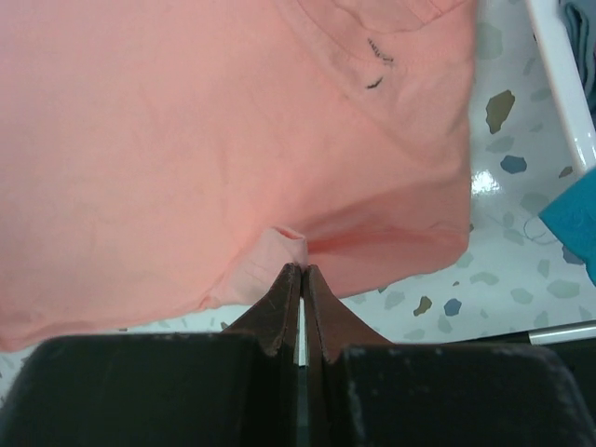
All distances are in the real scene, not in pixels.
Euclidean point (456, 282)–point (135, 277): 300 mm
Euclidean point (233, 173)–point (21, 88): 220 mm
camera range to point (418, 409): 30 mm
